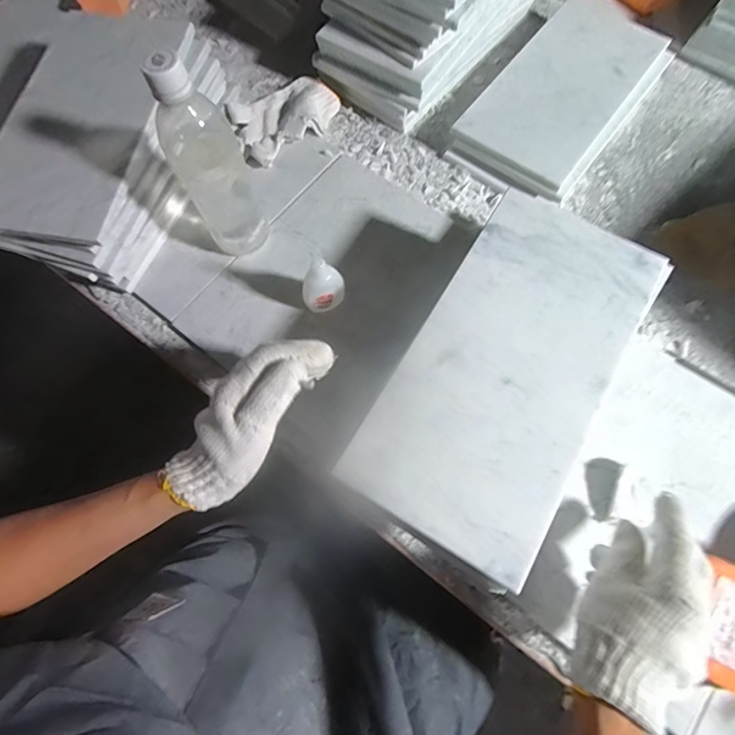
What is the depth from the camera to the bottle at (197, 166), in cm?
40.4
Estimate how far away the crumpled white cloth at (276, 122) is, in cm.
54.6
